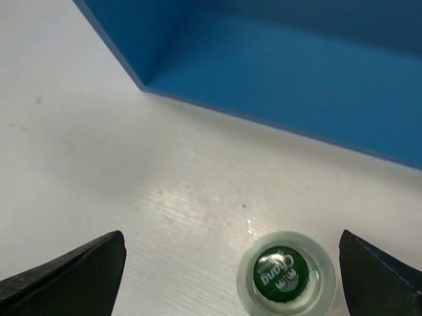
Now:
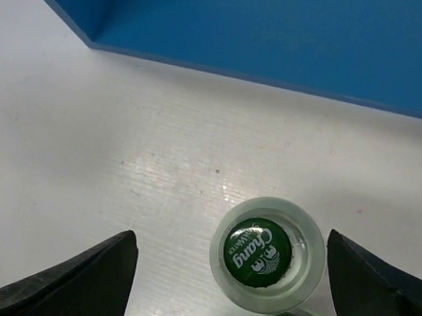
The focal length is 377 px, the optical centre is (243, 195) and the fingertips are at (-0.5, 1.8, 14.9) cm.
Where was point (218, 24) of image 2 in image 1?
[254, 78]
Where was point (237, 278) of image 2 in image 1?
[263, 293]
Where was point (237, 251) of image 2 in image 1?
[264, 271]
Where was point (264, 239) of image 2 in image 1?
[287, 263]
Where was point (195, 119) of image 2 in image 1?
[227, 159]
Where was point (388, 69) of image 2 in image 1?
[401, 127]
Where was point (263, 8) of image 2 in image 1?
[294, 67]
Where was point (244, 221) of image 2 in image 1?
[271, 248]
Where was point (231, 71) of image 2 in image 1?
[263, 119]
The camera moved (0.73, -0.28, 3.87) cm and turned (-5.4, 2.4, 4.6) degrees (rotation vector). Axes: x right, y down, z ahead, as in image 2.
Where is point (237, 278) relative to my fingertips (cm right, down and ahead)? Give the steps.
In image 1: (263, 293)
Lens distortion: small
Corrected for the turn = (263, 293) rotated by (5.4, -2.4, -4.6) degrees = (253, 255)
Shift in y = 255 − 278 = -23 px
Pixels from centre = 255 − 195 = 60 px
Depth = (focal length × move down − pixels from centre × move ahead) / shift = (377 × (-0.28) − 60 × 3.87) / (-23) = (-105.56 − 232.2) / (-23) = -337.76 / (-23) = 14.7 cm
Right of the camera = (x − centre x) × depth / focal length = (237 − 243) × 14.7 / 377 = -0.2 cm
Down from the camera = (y − centre y) × depth / focal length = (278 − 195) × 14.7 / 377 = 3.2 cm
From the fingertips = (right, down, depth) − fingertips = (-0.2, 3.2, 14.7) − (-0.5, 1.8, 14.9) = (0.3, 1.4, -0.2) cm
Between the fingers? yes
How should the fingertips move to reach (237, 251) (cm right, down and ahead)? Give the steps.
In image 1: (264, 271)
Lens distortion: small
Corrected for the turn = (264, 271) rotated by (5.4, -2.4, -4.6) degrees = (253, 233)
Shift in y = 233 − 251 = -18 px
Pixels from centre = 233 − 195 = 38 px
Depth = (focal length × move down − pixels from centre × move ahead) / shift = (377 × (-0.28) − 38 × 3.87) / (-18) = (-105.56 − 147.06) / (-18) = -252.62 / (-18) = 14.0 cm
Right of the camera = (x − centre x) × depth / focal length = (237 − 243) × 14.0 / 377 = -0.2 cm
Down from the camera = (y − centre y) × depth / focal length = (251 − 195) × 14.0 / 377 = 2.1 cm
From the fingertips = (right, down, depth) − fingertips = (-0.2, 2.1, 14.0) − (-0.5, 1.8, 14.9) = (0.3, 0.3, -0.9) cm
Between the fingers? yes
